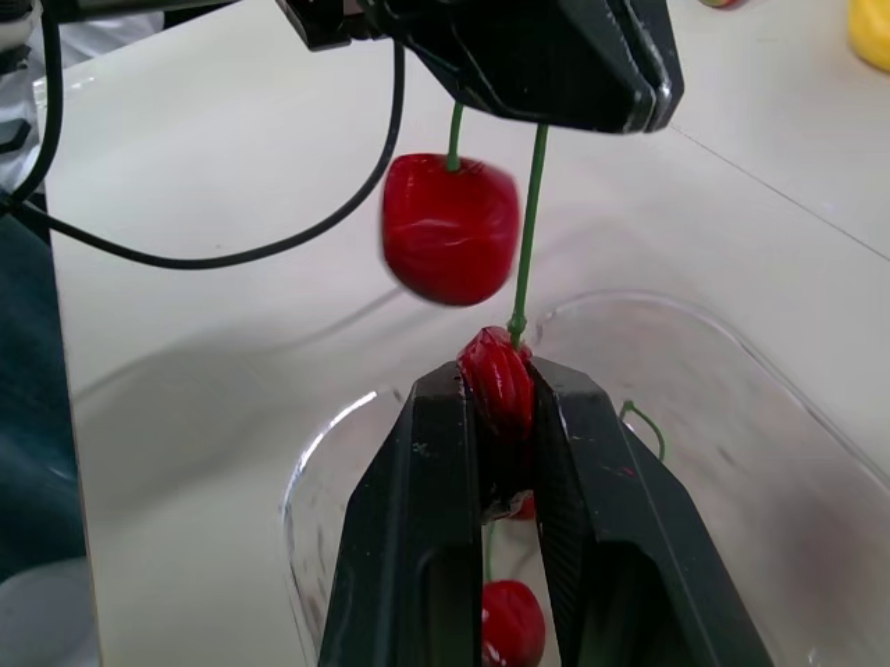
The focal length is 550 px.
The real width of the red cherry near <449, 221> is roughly 0.024 m.
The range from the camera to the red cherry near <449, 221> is 0.093 m.
